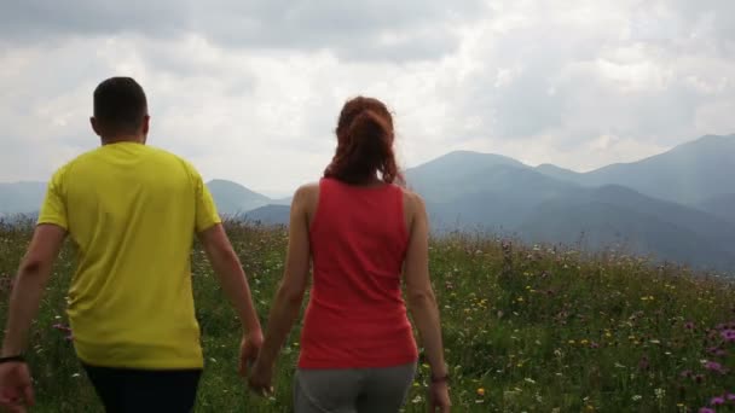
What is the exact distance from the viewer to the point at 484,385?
710 centimetres

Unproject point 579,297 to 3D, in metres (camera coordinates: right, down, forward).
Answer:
(2.94, 1.26, 10.14)

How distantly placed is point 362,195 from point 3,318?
6.45m

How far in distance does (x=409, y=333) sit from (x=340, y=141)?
0.95 m

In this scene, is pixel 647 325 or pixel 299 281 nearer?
pixel 299 281

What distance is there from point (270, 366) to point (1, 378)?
121 cm

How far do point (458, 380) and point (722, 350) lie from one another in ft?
8.49

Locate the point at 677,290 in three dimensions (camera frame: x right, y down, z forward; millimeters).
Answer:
(4472, 1212, 10562)

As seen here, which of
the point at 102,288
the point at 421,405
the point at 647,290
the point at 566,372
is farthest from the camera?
the point at 647,290

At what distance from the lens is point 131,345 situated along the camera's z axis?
315 cm

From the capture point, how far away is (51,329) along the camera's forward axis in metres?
7.89

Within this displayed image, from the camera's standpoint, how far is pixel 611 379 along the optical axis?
7074 mm

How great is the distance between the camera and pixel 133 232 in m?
3.19

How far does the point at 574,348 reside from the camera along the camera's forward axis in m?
8.08

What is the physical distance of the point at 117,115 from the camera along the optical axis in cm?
339

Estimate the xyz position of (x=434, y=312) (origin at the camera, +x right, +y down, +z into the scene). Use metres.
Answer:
(0.33, 0.51, 3.55)

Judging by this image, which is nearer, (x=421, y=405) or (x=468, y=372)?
(x=421, y=405)

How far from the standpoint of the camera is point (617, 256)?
42.3ft

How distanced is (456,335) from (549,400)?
1.92m

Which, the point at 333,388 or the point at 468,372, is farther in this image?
the point at 468,372

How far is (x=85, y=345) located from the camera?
10.7 ft

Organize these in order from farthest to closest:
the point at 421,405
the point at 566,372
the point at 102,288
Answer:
the point at 566,372 > the point at 421,405 > the point at 102,288

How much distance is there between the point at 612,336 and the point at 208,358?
4.51 meters
